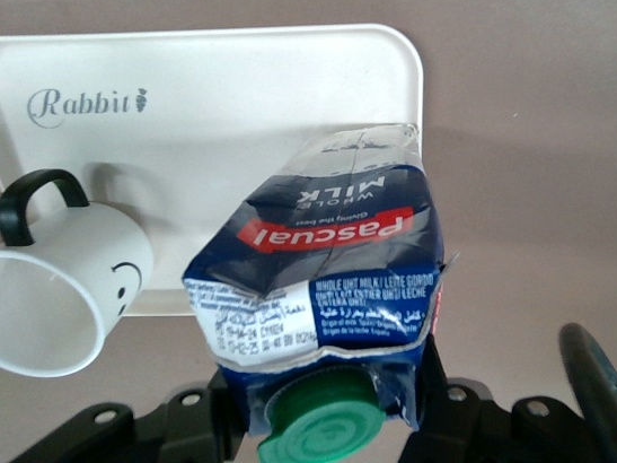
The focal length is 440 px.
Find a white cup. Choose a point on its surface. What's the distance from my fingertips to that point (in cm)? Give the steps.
Where the fingertips would meet: pixel (334, 352), depth ≈ 16.4 cm
White cup: pixel (76, 268), depth ≈ 26.2 cm
Forward = object depth - fingertip depth = 26.2 - 16.4 = 9.8 cm
Right of the fingertips ≈ -16.3 cm
Down from the fingertips ≈ -1.5 cm
Straight-line distance = √(forward² + right² + down²) = √(9.8² + (-16.3)² + (-1.5)²) = 19.1 cm
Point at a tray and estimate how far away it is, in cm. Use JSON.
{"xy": [169, 123], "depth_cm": 30.6}
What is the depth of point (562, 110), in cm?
30.6
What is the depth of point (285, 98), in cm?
29.9
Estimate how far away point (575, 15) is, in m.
0.282
